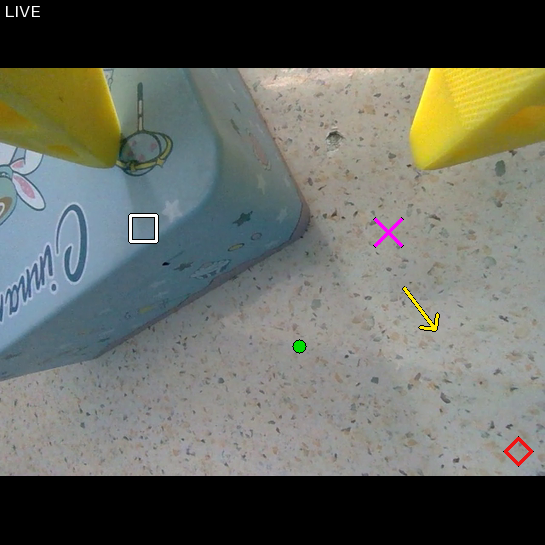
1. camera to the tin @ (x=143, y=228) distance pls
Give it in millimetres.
89 mm.
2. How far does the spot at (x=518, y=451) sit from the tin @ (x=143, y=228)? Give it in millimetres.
approx 143 mm
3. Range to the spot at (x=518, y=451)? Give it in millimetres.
Looks like 113 mm.
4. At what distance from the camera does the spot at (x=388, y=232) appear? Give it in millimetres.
It's 133 mm away.
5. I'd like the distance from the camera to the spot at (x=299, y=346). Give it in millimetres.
Approximately 147 mm.
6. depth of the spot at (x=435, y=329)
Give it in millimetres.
Estimated at 125 mm.
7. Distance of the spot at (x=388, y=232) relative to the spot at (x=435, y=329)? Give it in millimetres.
My estimate is 41 mm.
